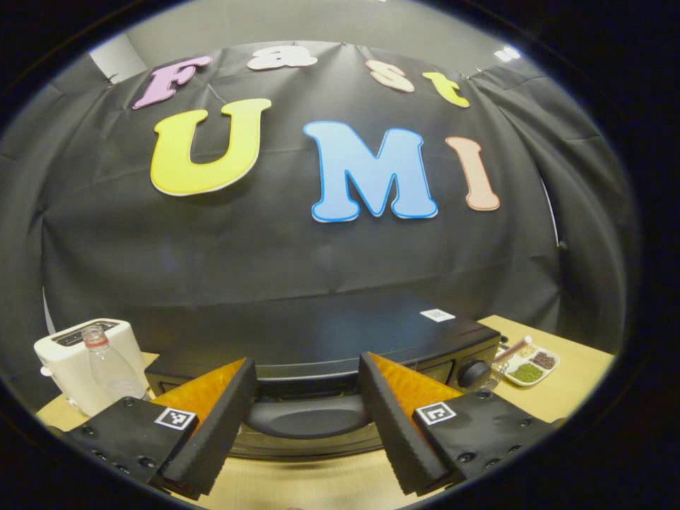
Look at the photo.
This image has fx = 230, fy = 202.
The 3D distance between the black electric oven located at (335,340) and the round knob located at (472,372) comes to 6.2 inches.
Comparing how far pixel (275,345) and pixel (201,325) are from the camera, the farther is pixel (201,325).
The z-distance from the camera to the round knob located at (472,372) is 6.8 inches.
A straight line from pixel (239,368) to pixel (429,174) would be 27.3 inches long.
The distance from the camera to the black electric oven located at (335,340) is 8.5 inches.
